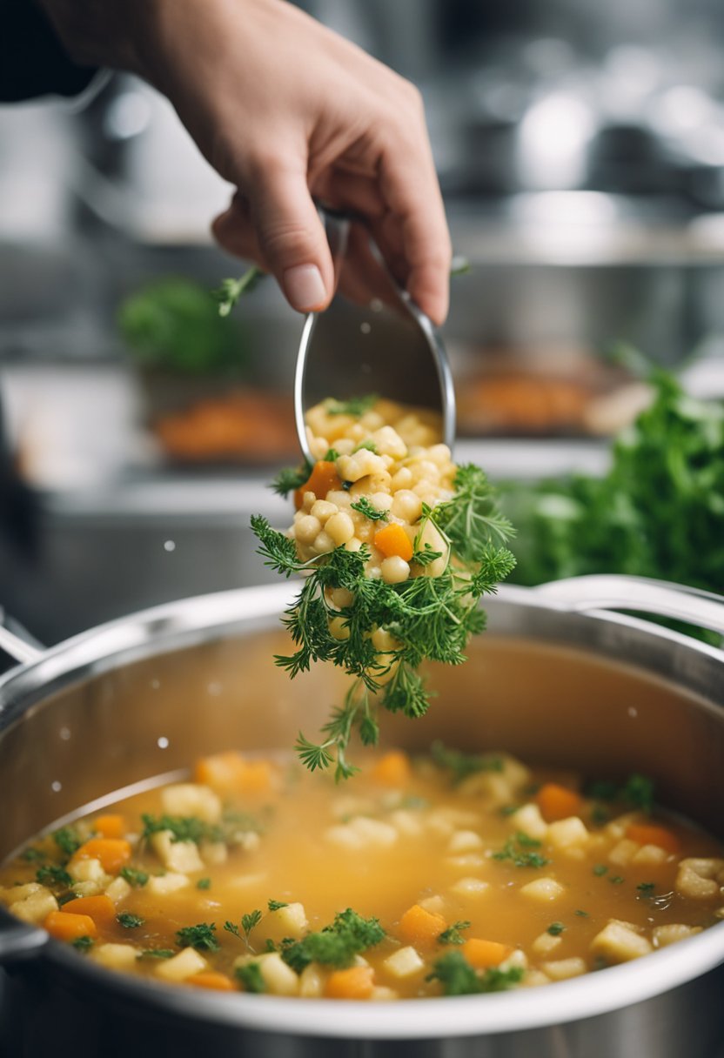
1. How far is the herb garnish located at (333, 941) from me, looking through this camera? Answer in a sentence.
The image puts the herb garnish located at (333, 941) at a depth of 635 millimeters.
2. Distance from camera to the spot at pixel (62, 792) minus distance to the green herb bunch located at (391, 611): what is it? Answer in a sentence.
The distance from the camera to the spot at pixel (62, 792) minus the distance to the green herb bunch located at (391, 611) comes out to 123 millimeters.
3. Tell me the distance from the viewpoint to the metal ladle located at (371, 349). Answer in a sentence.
Seen from the camera, the metal ladle located at (371, 349) lies at a depth of 748 millimeters.
